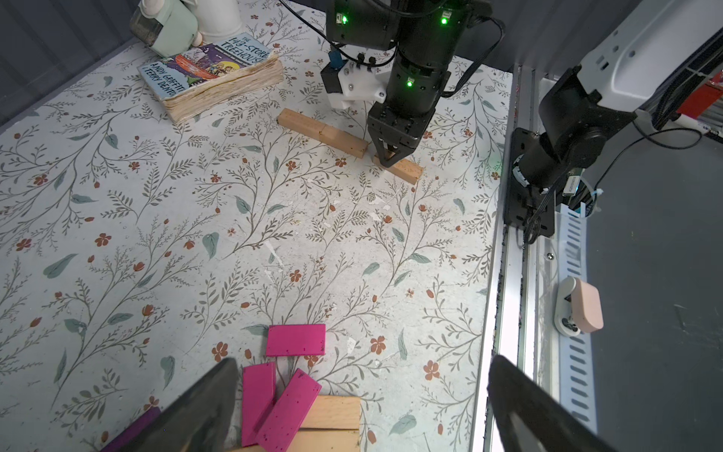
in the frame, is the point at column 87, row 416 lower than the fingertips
Yes.
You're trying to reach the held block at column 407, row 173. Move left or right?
Right.
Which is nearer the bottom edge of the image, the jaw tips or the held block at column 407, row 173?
The jaw tips.
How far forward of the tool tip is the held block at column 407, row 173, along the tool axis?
310 millimeters.
